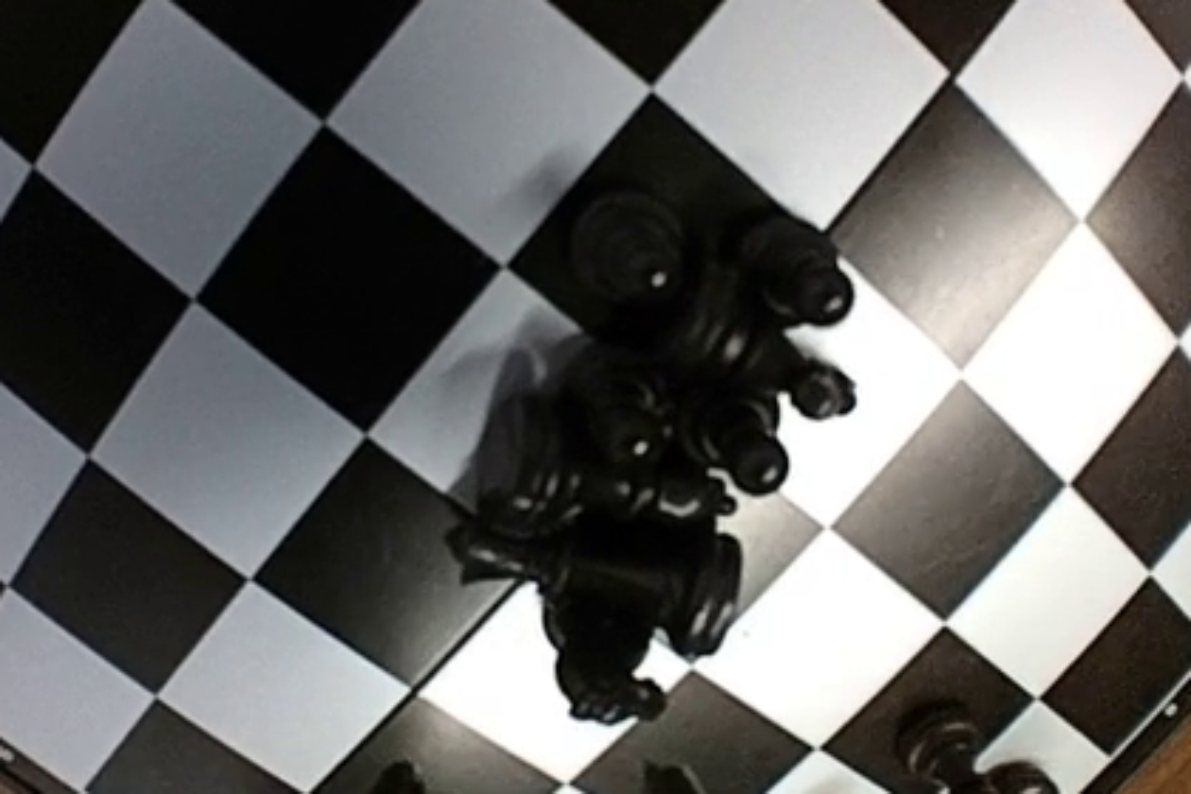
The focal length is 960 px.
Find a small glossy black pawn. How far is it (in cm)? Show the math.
Pixel: (625, 236)
Edge pixels: (571, 248), (684, 248)
Size in the image = 684 − 571 = 113 px
True size ≈ 1.5 cm
Distance from the camera = focal length × true size / size in the image = 960 × 1.5 / 113 = 12.7 cm
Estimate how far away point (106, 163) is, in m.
0.126
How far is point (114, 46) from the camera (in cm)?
12.2
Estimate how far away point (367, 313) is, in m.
0.132
